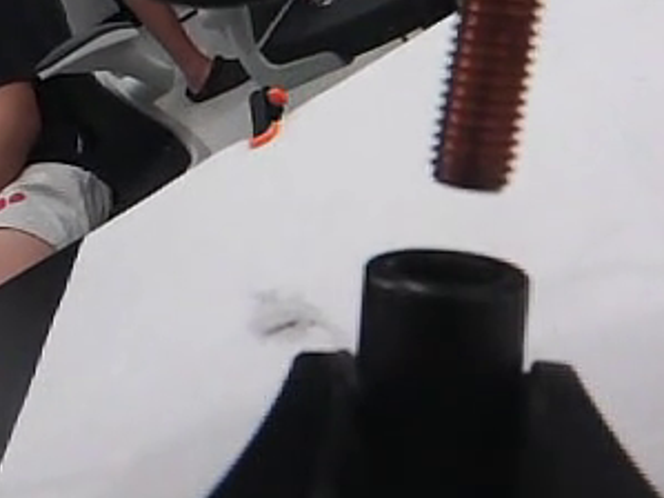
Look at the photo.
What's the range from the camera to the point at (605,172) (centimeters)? 39.7 cm from the camera.
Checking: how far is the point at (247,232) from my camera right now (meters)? Roughly 0.553 m.
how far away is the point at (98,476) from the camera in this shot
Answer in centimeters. 45.6 cm from the camera.
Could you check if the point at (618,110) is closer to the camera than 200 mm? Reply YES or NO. NO
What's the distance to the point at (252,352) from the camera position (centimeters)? That's 45.7 cm.
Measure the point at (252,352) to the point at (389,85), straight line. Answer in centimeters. It comes to 19.8 cm.
